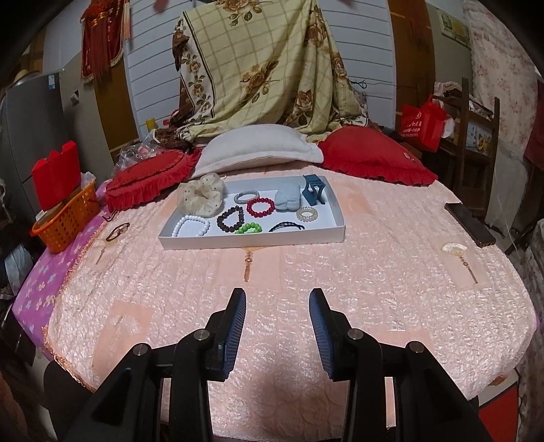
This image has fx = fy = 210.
The camera sees the small fan pendant at pixel [454, 248] at a depth of 28.9 cm.
The white tray at pixel [253, 240] has a depth from the camera of 34.9 cm.
The cream scrunchie at pixel [203, 194] has a depth from the camera of 45.8 cm.
From where the picture was taken, the white pillow at pixel [258, 148] is about 56.4 cm away.
Of the spot at pixel [270, 262] and the spot at pixel [434, 210], the more remote from the camera is the spot at pixel [434, 210].
The spot at pixel [414, 179] lies at roughly 48.0 cm from the camera.
The distance from the camera to the spot at pixel [237, 379] is 19.0 cm.
